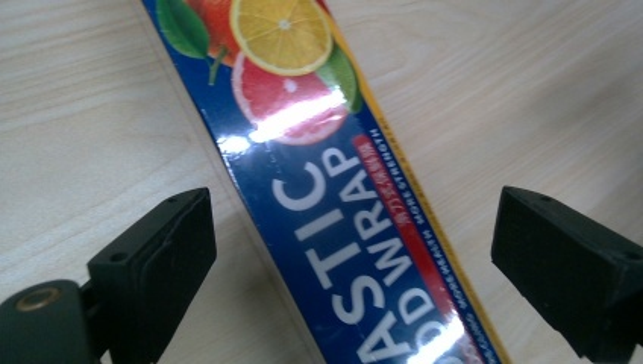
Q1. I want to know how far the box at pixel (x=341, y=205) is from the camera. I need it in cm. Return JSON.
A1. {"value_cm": 9.1}

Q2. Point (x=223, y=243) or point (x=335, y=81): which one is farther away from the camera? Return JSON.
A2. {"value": "point (x=223, y=243)"}

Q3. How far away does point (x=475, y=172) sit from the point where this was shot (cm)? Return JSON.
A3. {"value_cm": 17.2}

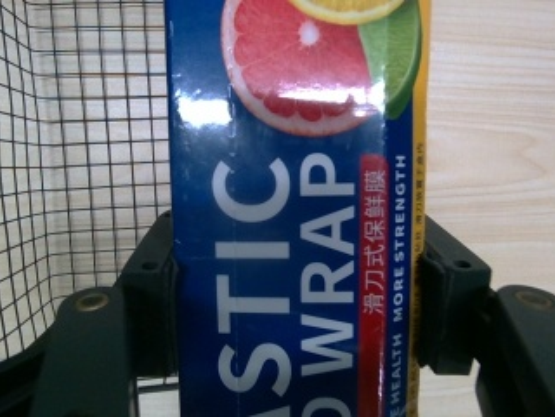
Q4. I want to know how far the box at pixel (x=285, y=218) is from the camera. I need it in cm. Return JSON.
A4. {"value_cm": 6.7}

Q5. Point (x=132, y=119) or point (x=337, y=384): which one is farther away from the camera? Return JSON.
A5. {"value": "point (x=132, y=119)"}

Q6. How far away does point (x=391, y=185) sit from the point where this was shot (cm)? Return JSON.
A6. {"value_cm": 6.9}

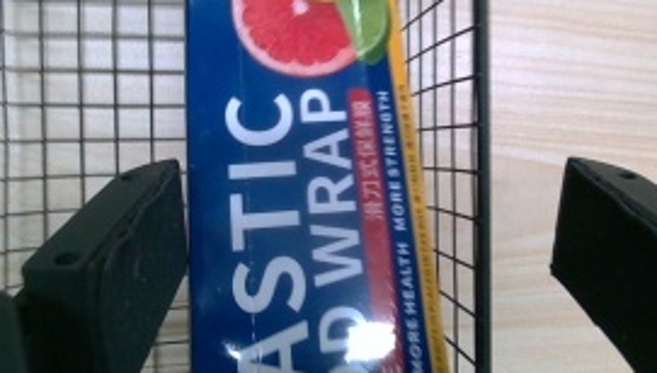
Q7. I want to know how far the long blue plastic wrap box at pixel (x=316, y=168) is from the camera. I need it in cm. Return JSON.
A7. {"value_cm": 10.8}

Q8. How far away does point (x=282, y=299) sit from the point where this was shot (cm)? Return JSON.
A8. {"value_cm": 10.1}

